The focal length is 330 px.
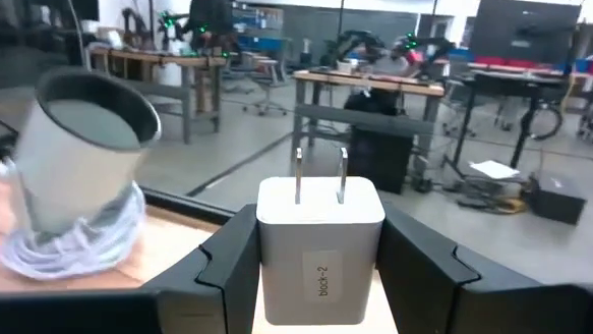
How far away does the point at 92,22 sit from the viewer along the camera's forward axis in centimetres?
342.3

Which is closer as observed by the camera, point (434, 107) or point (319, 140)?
point (434, 107)

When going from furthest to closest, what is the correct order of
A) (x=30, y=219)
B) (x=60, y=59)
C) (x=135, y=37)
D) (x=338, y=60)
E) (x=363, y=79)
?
(x=60, y=59) → (x=135, y=37) → (x=338, y=60) → (x=363, y=79) → (x=30, y=219)

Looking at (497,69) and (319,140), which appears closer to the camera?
(497,69)

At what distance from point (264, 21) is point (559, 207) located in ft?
13.66

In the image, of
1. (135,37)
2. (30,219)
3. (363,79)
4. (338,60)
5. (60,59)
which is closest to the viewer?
(30,219)

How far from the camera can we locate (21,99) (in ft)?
12.10

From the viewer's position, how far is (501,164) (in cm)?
314.3

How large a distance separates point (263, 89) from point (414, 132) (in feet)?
9.55

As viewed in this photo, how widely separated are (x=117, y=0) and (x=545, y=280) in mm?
4523

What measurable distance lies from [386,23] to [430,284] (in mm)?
4623

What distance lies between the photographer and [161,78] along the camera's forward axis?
3455 mm

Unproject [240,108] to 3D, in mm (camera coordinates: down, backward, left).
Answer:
(-868, -4890, 826)

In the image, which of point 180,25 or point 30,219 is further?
point 180,25

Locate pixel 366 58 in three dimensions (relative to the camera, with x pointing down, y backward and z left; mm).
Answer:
(-991, -3021, -643)

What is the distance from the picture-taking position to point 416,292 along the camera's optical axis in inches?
2.96

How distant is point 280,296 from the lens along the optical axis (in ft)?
0.34

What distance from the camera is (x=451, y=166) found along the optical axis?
3.05 metres

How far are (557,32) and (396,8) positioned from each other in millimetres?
2031

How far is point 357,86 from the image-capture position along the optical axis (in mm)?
2806

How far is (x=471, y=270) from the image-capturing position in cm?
6.3

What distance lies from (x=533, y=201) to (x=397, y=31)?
2.55 metres

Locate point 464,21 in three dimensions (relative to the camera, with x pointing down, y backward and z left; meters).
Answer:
(-1.713, -3.884, -1.985)
